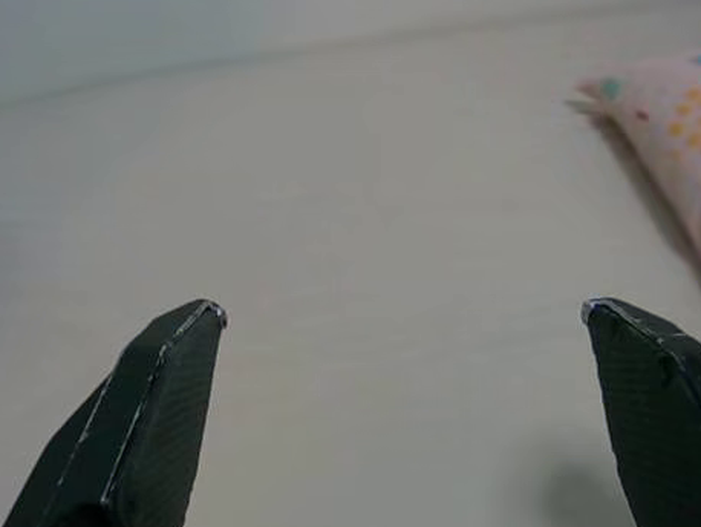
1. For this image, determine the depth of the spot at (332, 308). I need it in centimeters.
Around 54.2 centimeters
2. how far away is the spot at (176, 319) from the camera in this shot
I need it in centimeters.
Around 10.0 centimeters
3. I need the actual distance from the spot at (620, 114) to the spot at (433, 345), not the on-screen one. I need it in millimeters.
Around 355 millimeters
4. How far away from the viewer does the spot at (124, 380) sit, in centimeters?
Around 8.2 centimeters
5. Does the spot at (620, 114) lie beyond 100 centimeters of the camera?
No
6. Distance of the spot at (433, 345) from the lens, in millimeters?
Around 503 millimeters
